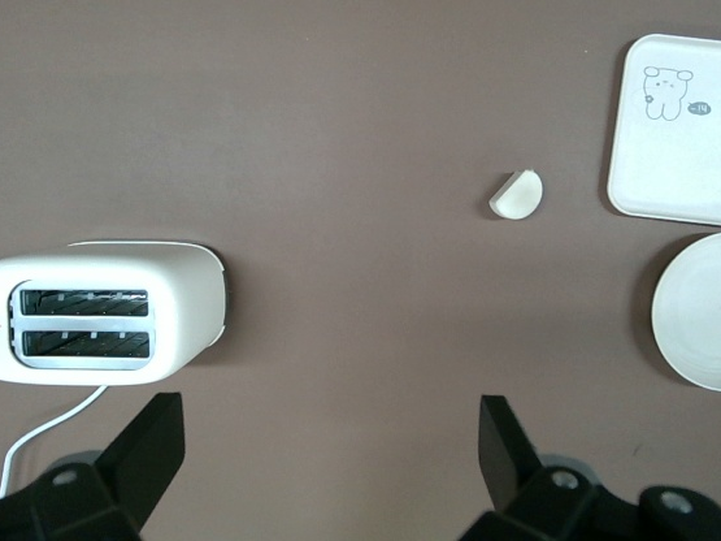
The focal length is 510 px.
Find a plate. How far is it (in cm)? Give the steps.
Position in the image: (720, 311)
Endpoints: (712, 234), (712, 389)
Apparent size = 389 - 234 = 155 px
True size ≈ 19.5 cm
Distance from the camera = focal length × true size / apparent size = 510 × 19.5 / 155 = 64.2 cm
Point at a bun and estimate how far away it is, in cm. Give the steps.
Position in the image: (517, 194)
Endpoints: (501, 217), (537, 176)
Apparent size = √((537 - 501)² + (217 - 176)²) = 55 px
True size ≈ 6.4 cm
Distance from the camera = focal length × true size / apparent size = 510 × 6.4 / 55 = 59.3 cm
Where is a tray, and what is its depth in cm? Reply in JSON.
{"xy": [698, 133], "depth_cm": 61.9}
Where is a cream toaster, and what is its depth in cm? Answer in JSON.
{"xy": [91, 330], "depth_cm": 52.6}
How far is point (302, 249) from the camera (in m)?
0.643
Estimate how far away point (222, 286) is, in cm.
62.9
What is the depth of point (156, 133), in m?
0.638
